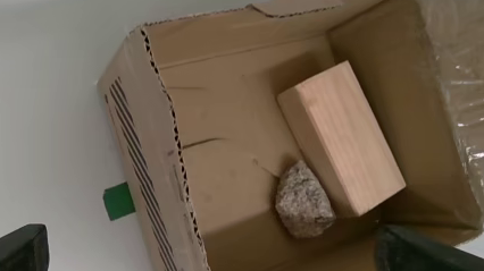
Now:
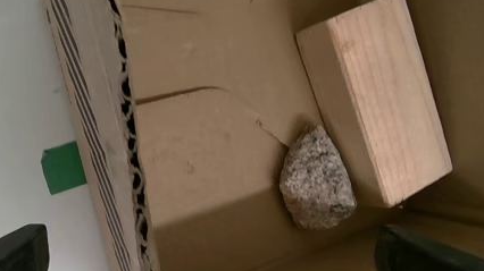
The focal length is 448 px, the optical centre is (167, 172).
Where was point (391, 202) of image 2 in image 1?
[360, 212]
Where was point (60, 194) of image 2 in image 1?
[117, 220]
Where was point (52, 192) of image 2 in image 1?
[112, 218]
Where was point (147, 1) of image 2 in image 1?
[169, 83]
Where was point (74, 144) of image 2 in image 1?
[125, 184]
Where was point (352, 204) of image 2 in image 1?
[331, 216]
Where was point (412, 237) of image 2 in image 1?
on the gripper
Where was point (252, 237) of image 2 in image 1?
[259, 247]
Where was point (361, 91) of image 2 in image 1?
[326, 132]
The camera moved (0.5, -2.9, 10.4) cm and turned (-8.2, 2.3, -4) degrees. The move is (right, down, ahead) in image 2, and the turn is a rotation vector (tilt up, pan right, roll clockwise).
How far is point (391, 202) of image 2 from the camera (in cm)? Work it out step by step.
In image 1: (360, 212)
Lens distortion: small
Without the rotation = (360, 212) rotated by (8.2, -2.3, 4) degrees = (337, 160)
Parallax in x = 337 − 391 = -54 px
Pixels from centre = 337 − 167 = 170 px
Depth = (focal length × move right − pixels from centre × move ahead) / parallax = (448 × 0.5 − 170 × 10.4) / (-54) = (224 − 1768) / (-54) = -1544 / (-54) = 28.6 cm
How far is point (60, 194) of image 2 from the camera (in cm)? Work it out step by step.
In image 1: (117, 220)
Lens distortion: small
Without the rotation = (117, 220) rotated by (8.2, -2.3, 4) degrees = (98, 152)
Parallax in y = 152 − 194 = -42 px
Pixels from centre = 152 − 172 = -20 px
Depth = (focal length × move down − pixels from centre × move ahead) / parallax = (448 × (-2.9) − (-20) × 10.4) / (-42) = (-1299.2 − (-208)) / (-42) = -1091.2 / (-42) = 26.0 cm
